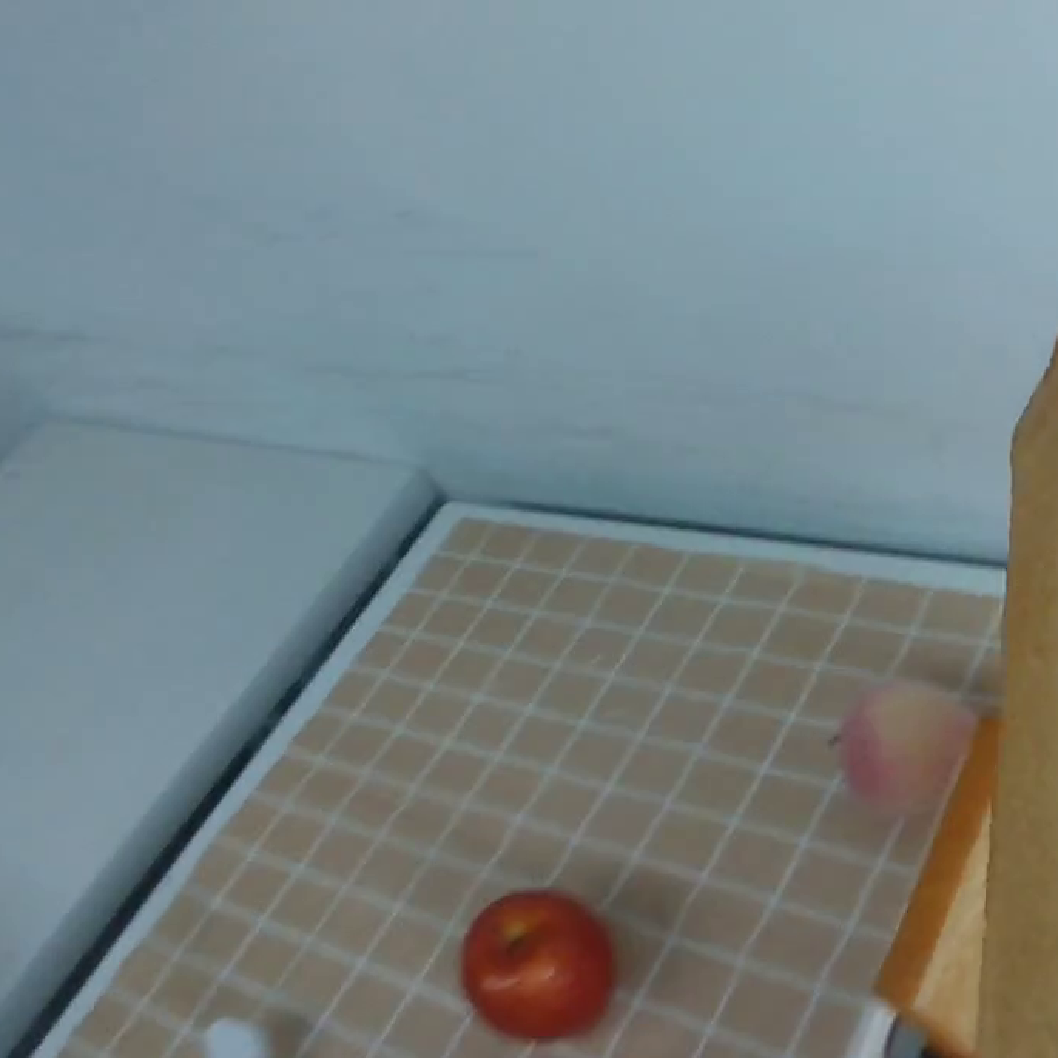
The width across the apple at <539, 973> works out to 77 millimetres.
